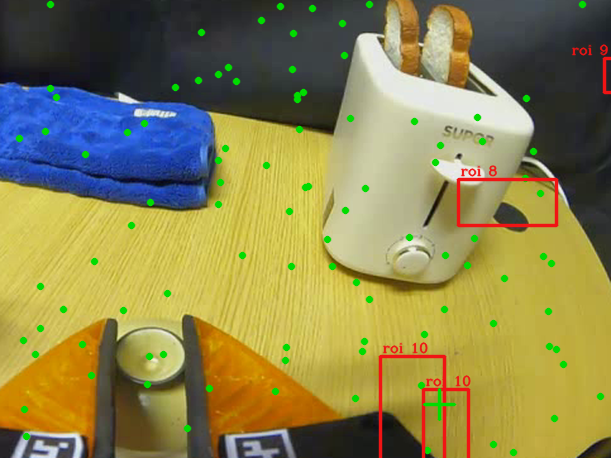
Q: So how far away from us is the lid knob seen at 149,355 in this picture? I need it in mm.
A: Looking through the camera, the lid knob seen at 149,355 is about 135 millimetres away.
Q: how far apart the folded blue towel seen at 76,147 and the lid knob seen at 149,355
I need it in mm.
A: A string stretched from the folded blue towel seen at 76,147 to the lid knob seen at 149,355 would measure 299 millimetres.
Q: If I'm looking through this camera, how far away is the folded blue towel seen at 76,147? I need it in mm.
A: The folded blue towel seen at 76,147 sits 339 millimetres from the camera.
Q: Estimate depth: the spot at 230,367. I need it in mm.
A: The depth of the spot at 230,367 is 124 millimetres.
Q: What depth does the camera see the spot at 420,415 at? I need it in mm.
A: The depth at the spot at 420,415 is 248 millimetres.
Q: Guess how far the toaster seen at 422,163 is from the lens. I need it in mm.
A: The range from the camera to the toaster seen at 422,163 is 259 millimetres.
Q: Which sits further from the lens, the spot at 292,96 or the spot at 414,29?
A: When the spot at 414,29 and the spot at 292,96 are compared by camera distance, the farther is the spot at 292,96.
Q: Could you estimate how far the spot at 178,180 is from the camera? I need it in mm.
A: The distance from the camera to the spot at 178,180 is 350 millimetres.
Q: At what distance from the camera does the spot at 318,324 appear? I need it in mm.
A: The camera sees the spot at 318,324 at a depth of 296 millimetres.
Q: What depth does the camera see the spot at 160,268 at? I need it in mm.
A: From the viewpoint of this photo, the spot at 160,268 is 301 millimetres away.
